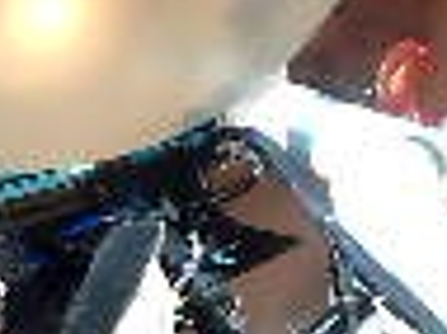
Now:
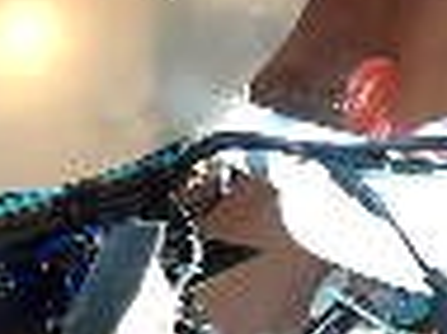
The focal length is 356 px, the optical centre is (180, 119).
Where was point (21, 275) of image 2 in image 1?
[44, 256]
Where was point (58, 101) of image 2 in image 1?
[85, 76]
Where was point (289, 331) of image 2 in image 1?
[308, 316]
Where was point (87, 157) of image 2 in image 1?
[113, 136]
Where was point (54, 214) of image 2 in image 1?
[77, 194]
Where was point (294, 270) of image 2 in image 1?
[324, 252]
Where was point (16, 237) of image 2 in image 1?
[38, 217]
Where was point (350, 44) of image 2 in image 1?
[383, 28]
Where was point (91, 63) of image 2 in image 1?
[121, 36]
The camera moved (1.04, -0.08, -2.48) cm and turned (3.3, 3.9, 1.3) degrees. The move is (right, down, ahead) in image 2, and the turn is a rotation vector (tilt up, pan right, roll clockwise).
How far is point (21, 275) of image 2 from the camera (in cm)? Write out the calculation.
Match in image 1: (44, 256)
Lens distortion: too large to triangulate
Depth by eye ≈ 46.3 cm
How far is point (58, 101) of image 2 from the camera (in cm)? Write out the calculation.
Match in image 1: (85, 76)
Lens distortion: small
Without the rotation = (85, 76) rotated by (-3.3, -3.9, -1.3) degrees = (58, 98)
Parallax in y = 98 - 101 = -3 px, too small to triangulate
Depth by eye ≈ 34.6 cm
